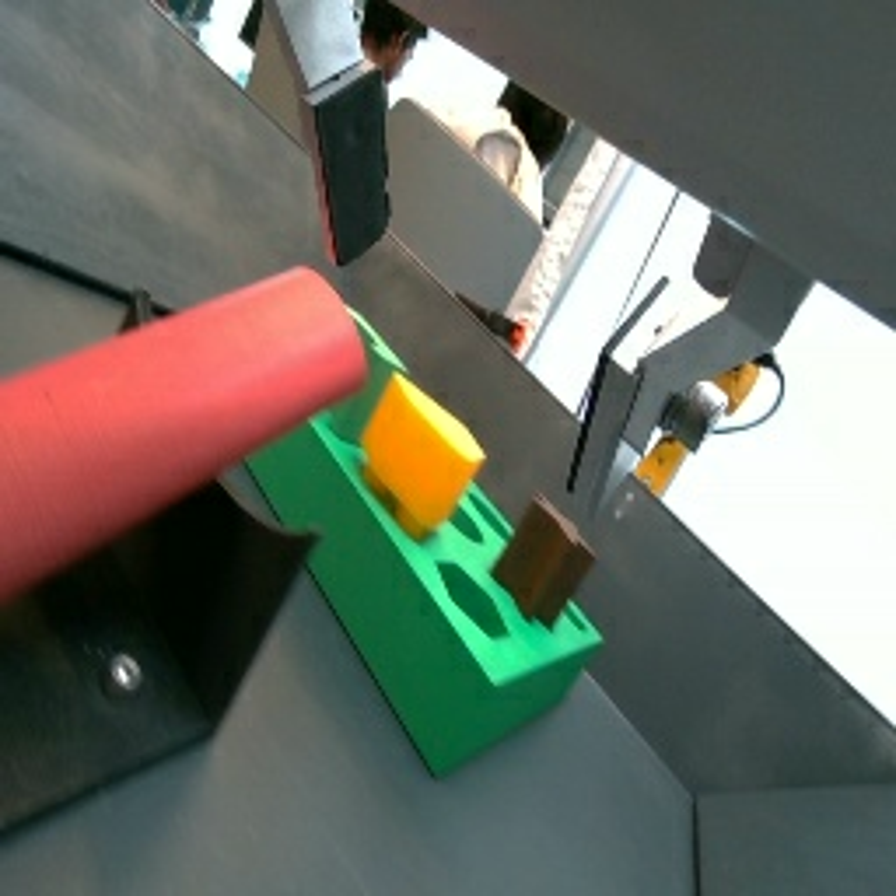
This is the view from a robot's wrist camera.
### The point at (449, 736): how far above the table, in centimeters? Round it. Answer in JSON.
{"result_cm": 2}

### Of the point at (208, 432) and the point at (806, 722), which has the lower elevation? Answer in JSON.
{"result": "point at (208, 432)"}

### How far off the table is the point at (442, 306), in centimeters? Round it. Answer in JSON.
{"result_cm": 13}

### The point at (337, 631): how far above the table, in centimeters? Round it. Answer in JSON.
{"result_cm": 0}

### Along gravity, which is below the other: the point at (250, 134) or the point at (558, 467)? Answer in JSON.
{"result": "point at (558, 467)"}

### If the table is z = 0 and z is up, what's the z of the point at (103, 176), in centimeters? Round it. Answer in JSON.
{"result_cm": 5}

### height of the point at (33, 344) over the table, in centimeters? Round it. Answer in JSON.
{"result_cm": 0}

